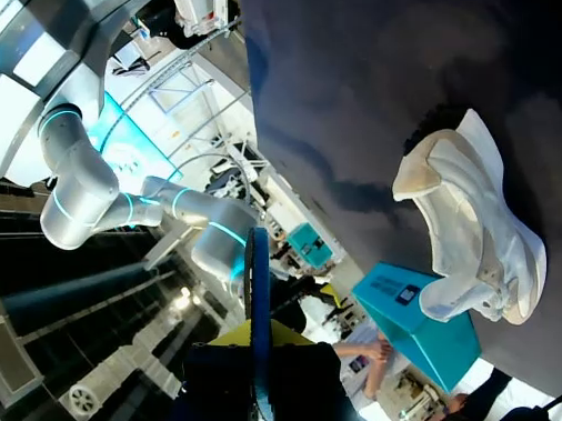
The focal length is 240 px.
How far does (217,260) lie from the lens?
1.572 feet

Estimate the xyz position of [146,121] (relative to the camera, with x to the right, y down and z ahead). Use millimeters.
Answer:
(-1888, -1322, 2794)

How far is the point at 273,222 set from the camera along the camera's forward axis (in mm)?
4544

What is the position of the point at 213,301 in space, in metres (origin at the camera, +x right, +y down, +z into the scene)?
(-2.373, 3.229, 7.673)

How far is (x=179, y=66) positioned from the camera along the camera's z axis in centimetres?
264.1

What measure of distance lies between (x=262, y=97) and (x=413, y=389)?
8.209 meters

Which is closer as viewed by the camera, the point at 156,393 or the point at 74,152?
the point at 74,152

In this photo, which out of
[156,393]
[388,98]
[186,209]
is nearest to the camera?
[388,98]

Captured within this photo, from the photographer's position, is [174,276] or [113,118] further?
[174,276]

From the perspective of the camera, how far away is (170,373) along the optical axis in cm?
424.4

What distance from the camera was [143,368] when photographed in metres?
3.633

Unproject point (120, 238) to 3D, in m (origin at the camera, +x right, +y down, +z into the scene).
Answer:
(-4.779, 0.744, 5.807)

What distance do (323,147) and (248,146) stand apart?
3683 millimetres

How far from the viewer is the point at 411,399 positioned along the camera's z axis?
15.011 ft

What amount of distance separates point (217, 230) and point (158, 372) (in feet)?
18.645

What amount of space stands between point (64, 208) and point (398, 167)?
0.568 m

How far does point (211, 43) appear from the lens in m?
2.184

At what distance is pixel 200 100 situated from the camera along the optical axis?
3348 mm

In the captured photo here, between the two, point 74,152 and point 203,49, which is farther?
point 203,49

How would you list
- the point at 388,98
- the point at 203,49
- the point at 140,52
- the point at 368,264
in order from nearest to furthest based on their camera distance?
the point at 388,98 < the point at 368,264 < the point at 140,52 < the point at 203,49

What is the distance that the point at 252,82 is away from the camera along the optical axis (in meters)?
0.538

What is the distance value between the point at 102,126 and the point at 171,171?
0.734m

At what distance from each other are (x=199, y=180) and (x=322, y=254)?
4.295 metres
